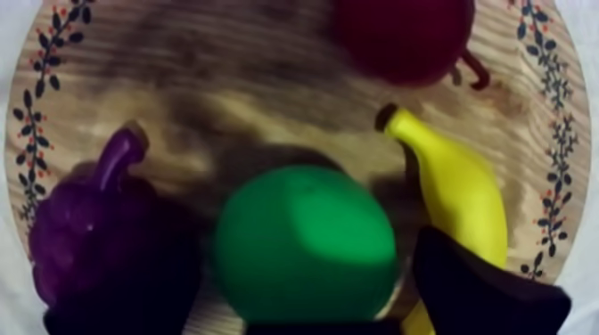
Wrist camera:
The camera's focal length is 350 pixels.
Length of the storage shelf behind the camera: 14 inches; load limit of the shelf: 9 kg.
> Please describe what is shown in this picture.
The picture shows a banana, a bunch of purple grapes, a rounded green object and a dark red object with a stem on a round wooden surface with a leafy border, with dark gripper parts at the lower edge.
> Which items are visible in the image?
Banana, purple grapes, green rounded object, red stemmed object, wooden board, dark gripper parts
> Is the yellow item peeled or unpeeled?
Unpeeled
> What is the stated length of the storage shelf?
The stated length of the storage shelf is 14 inches.
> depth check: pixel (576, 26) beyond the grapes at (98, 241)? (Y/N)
Y
